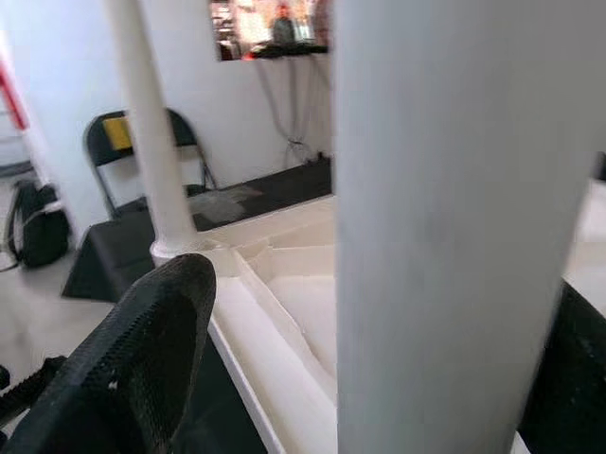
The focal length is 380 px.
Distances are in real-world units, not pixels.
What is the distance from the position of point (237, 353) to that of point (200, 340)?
0.625 feet

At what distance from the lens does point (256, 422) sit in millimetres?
221

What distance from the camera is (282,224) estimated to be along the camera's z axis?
0.415 m

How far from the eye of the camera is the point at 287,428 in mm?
210

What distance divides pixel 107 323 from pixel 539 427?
3.02 inches

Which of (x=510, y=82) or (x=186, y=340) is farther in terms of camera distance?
(x=186, y=340)

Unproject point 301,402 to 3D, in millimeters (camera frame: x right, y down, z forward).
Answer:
(-2, 105, 224)

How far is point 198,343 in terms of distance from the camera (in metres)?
0.081

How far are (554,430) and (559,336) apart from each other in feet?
0.053

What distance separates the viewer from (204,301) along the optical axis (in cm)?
8.5

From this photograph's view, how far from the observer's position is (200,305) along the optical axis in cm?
8.2

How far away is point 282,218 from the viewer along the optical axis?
1.380ft

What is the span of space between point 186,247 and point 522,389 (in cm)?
26.3

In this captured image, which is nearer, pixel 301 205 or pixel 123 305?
pixel 123 305

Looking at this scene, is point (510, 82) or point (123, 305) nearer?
point (510, 82)

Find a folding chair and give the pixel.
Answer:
[102, 147]

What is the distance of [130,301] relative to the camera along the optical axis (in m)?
0.071

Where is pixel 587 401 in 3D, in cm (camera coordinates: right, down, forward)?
(4.4, 2.8, 6.0)
